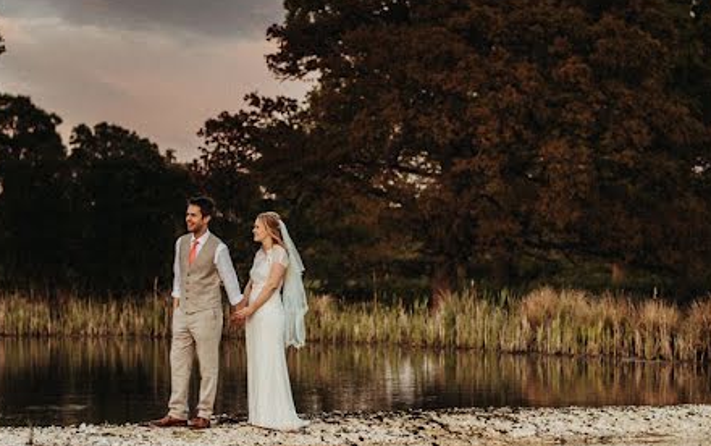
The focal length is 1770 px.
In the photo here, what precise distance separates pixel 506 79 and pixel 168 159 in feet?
37.9

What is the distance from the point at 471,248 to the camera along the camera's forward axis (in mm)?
41706

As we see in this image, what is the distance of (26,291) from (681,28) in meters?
18.6

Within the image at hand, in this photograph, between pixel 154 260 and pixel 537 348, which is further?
pixel 154 260

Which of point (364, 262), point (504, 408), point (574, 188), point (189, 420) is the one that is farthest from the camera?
point (364, 262)

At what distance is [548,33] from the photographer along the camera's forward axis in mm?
41021

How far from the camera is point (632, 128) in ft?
133

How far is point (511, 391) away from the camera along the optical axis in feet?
85.1

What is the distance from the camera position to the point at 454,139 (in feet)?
135

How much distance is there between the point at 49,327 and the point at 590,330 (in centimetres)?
1281

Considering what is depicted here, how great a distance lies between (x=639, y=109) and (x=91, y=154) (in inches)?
616

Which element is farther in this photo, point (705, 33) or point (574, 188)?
point (705, 33)

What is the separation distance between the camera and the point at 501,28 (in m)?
40.6

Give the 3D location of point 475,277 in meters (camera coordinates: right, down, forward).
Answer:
(3.72, 1.68, 55.05)

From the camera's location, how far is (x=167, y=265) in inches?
1748

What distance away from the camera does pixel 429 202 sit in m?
40.5

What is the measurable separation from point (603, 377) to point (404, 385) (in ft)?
12.5

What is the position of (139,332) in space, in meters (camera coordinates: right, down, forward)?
(-4.89, 2.47, 39.95)

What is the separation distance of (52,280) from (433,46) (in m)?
11.6

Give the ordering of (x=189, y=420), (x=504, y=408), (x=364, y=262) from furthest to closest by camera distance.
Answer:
(x=364, y=262) > (x=504, y=408) > (x=189, y=420)

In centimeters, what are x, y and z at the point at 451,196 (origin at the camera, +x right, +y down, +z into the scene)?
(217, -60, 4039)

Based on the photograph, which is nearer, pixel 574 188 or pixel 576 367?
pixel 576 367

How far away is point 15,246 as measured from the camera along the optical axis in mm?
45048
